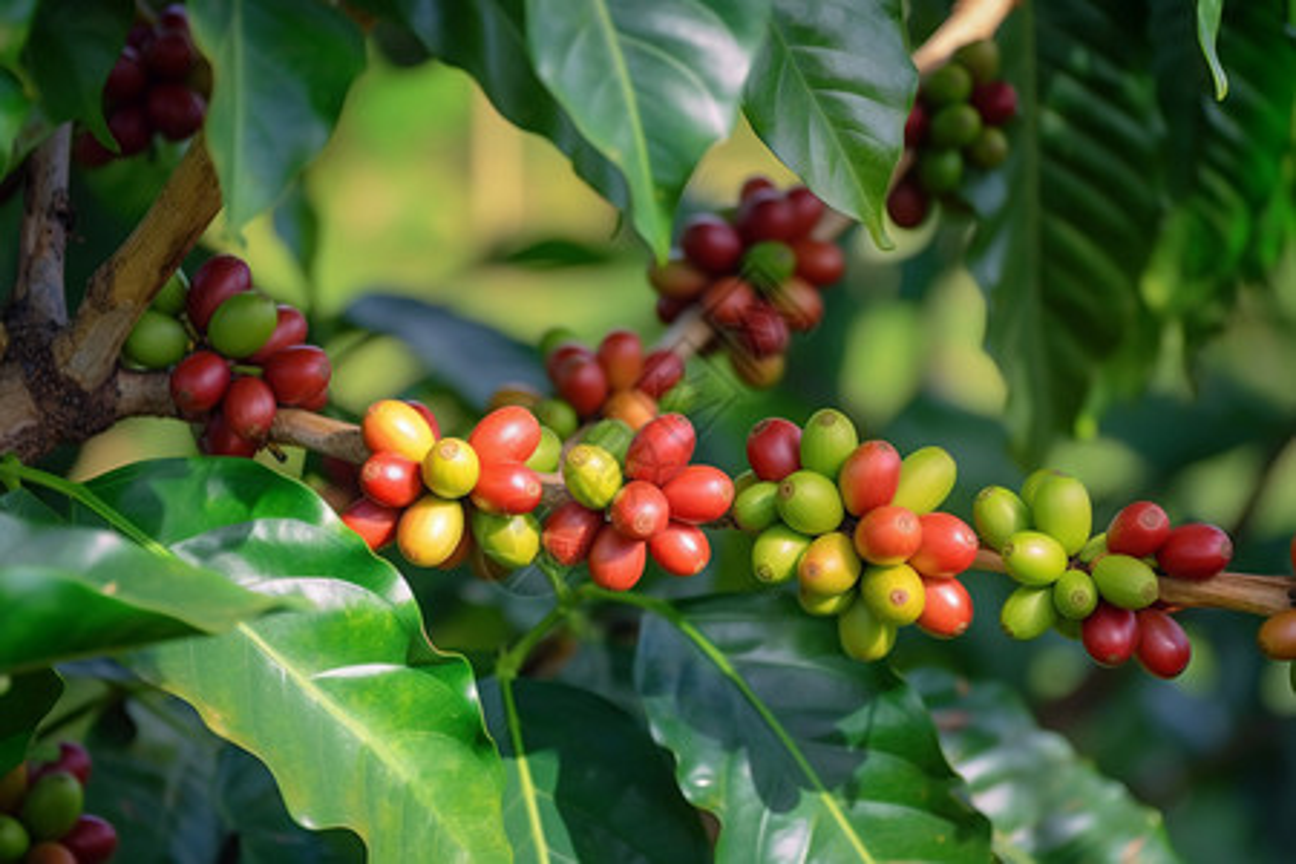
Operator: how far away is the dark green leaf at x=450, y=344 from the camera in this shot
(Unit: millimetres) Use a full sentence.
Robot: In this image, the depth of the dark green leaf at x=450, y=344 is roughly 679 millimetres.
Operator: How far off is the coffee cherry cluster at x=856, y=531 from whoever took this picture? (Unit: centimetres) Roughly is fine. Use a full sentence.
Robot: The camera sees the coffee cherry cluster at x=856, y=531 at a depth of 43 centimetres.
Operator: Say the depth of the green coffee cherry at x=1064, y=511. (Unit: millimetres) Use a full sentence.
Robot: From where the picture was taken, the green coffee cherry at x=1064, y=511 is about 428 millimetres away.
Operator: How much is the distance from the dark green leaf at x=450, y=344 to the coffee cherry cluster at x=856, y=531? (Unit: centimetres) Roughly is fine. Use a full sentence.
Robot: The straight-line distance between the dark green leaf at x=450, y=344 and the coffee cherry cluster at x=856, y=531 is 27 centimetres.
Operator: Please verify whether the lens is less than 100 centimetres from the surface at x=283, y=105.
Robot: Yep
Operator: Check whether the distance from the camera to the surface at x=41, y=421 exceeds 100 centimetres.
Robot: Nope
